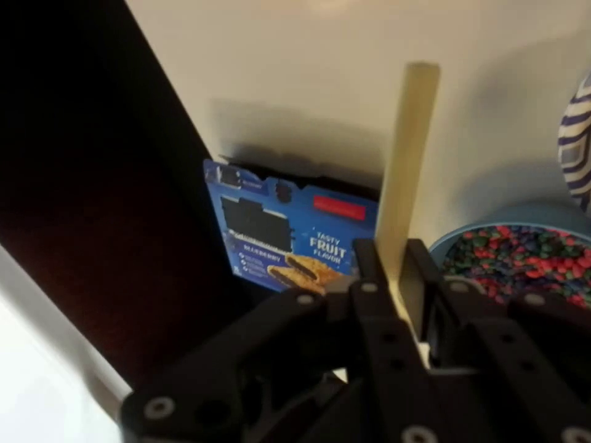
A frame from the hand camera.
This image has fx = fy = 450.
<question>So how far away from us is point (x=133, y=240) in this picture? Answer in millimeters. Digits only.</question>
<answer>978</answer>
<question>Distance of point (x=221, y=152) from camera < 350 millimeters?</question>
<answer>no</answer>
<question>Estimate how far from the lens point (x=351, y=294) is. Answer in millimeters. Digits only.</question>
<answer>125</answer>
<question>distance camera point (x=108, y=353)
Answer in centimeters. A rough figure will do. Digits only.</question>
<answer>93</answer>
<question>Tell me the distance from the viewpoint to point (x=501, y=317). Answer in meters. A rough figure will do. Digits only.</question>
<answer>0.11</answer>
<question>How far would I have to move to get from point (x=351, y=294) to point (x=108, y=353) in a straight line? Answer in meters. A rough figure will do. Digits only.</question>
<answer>0.94</answer>
